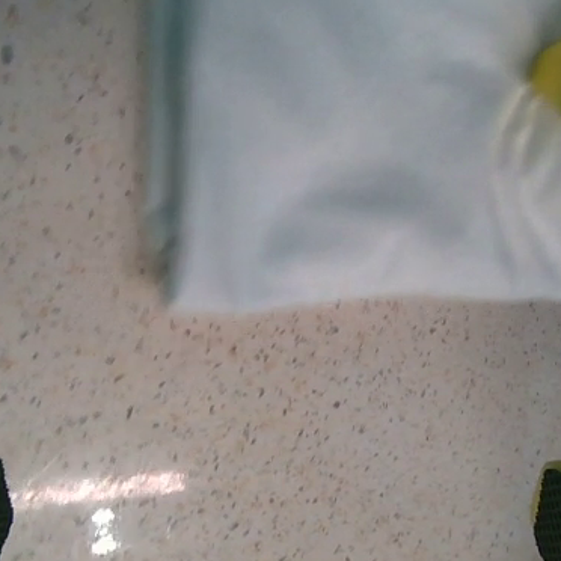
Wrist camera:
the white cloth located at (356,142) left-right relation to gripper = right
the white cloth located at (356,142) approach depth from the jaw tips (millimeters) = 162
